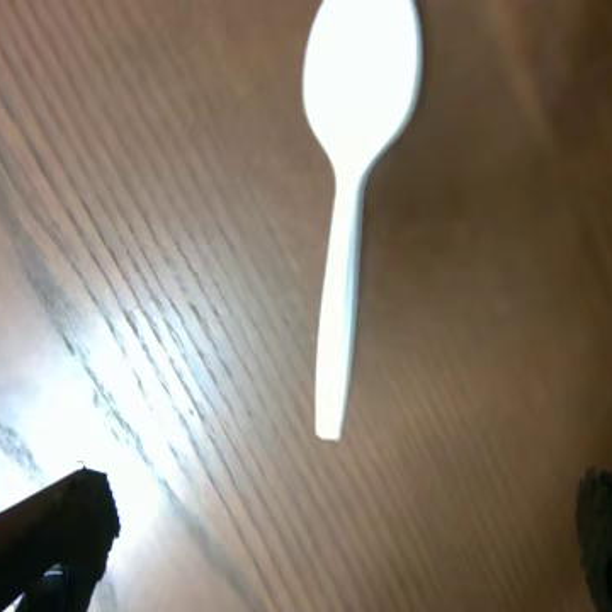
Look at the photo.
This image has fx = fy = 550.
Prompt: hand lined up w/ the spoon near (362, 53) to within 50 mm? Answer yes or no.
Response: No

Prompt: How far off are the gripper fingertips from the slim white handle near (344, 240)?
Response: 125 mm

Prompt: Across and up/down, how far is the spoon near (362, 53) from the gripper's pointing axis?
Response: 9 mm right / 67 mm up

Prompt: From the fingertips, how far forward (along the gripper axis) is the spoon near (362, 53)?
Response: 143 mm

